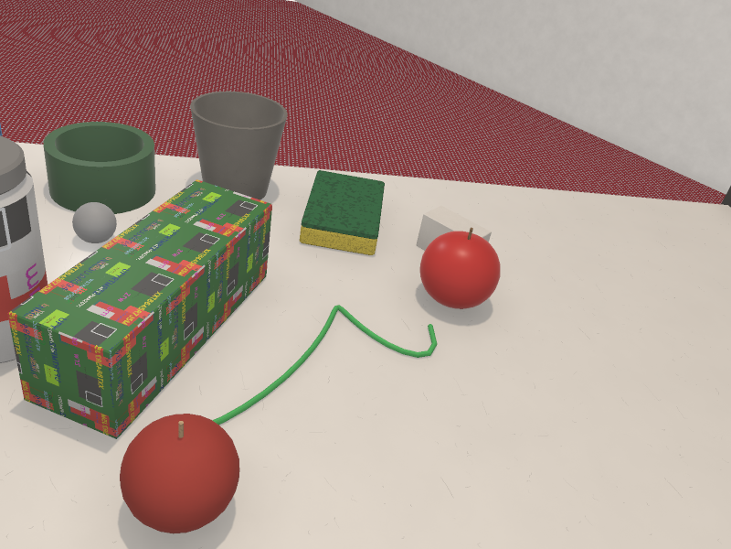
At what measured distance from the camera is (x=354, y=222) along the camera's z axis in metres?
0.610

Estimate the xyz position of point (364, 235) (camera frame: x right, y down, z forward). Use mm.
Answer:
(-1, -35, 601)

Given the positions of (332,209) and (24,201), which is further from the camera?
(332,209)

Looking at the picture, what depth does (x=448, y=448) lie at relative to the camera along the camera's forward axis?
439mm

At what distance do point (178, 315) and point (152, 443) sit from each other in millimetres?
108

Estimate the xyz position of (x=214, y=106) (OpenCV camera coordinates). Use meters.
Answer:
(-0.149, -0.165, 0.656)

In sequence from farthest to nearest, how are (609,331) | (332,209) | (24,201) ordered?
1. (332,209)
2. (609,331)
3. (24,201)

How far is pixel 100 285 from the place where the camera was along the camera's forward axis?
0.408 metres

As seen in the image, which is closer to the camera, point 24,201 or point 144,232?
point 24,201

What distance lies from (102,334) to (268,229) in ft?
0.607

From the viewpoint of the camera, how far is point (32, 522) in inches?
13.89

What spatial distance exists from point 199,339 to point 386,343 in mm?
139

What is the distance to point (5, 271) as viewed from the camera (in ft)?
1.310

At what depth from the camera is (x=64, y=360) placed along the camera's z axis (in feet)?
1.251

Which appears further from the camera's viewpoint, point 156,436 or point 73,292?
point 73,292

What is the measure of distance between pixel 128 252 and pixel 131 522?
17.2 centimetres

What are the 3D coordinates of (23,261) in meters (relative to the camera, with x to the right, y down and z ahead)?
(-0.209, -0.008, 0.407)

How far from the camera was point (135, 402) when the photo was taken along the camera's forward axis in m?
0.411

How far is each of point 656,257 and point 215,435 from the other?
0.526 m

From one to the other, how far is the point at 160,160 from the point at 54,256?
19.5 cm

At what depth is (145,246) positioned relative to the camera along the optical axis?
44.9cm

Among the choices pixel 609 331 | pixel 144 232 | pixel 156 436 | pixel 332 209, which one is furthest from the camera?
pixel 332 209

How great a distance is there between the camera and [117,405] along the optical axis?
39.0cm
